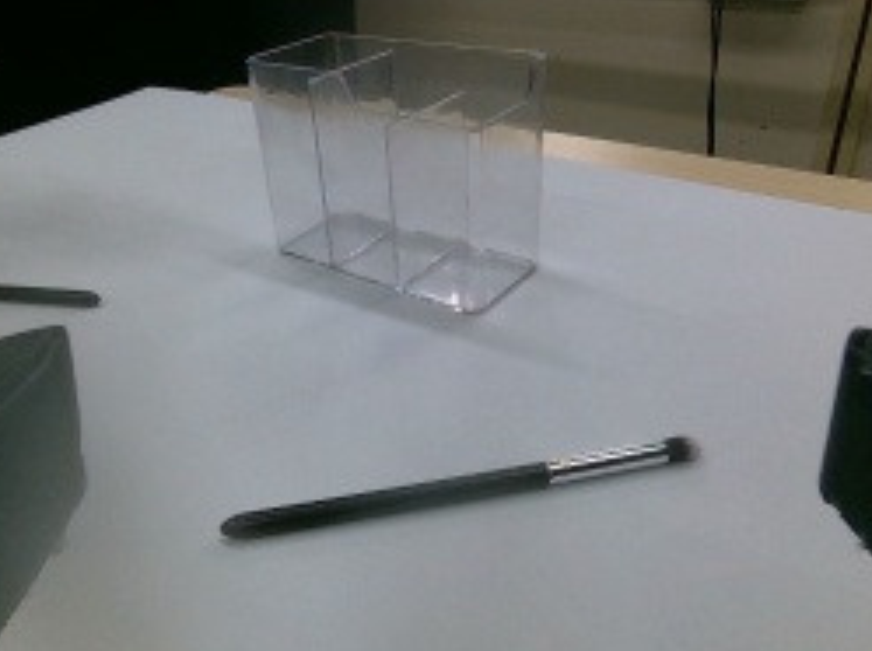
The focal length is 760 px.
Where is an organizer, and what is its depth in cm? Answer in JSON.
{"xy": [400, 120], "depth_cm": 30.8}
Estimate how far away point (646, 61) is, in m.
1.465
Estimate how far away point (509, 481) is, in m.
0.239
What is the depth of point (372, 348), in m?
0.318
